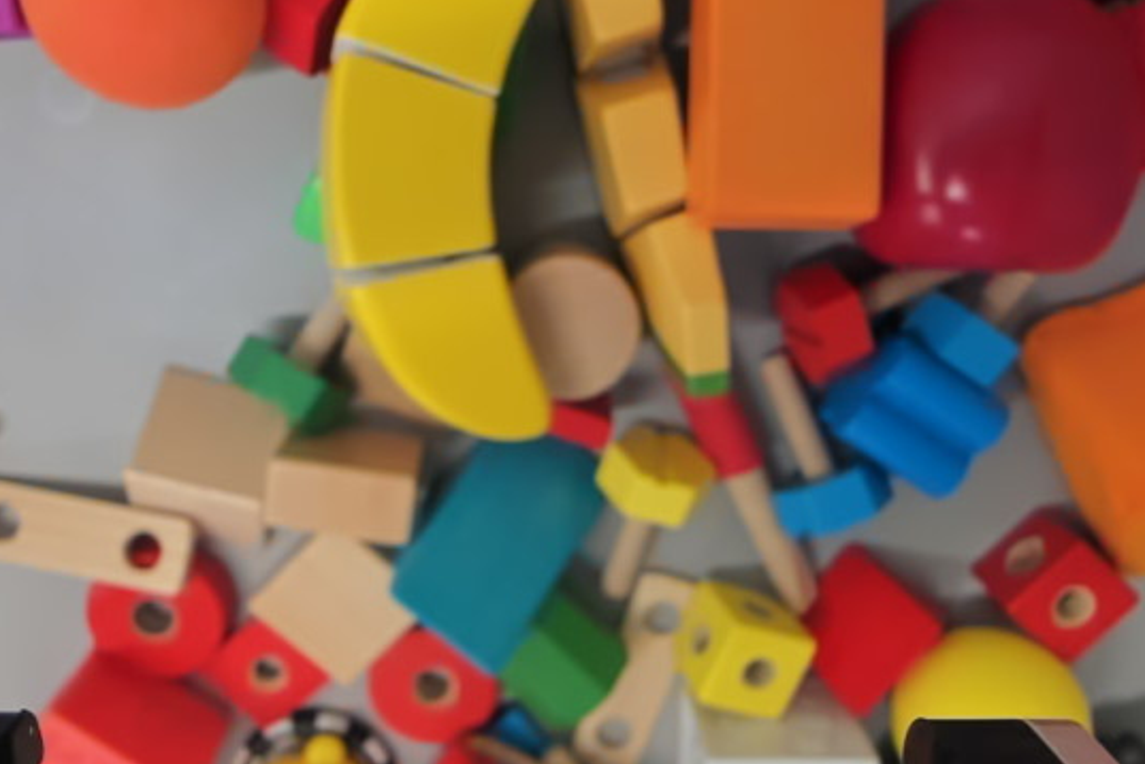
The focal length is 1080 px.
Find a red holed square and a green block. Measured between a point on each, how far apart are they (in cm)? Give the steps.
Red holed square: pixel (1056, 585), depth ≈ 35.2 cm
Green block: pixel (563, 669), depth ≈ 35.5 cm
Difference across the image ≈ 16.2 cm
Depth difference = 35.5 - 35.2 = 0.3 cm
Straight-line distance = sqrt(difference across the image^2 + depth difference^2) = sqrt(16.2^2 + 0.3^2) = 16.2 cm
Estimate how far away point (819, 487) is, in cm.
34.1
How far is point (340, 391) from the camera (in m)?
0.34
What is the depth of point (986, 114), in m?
0.27
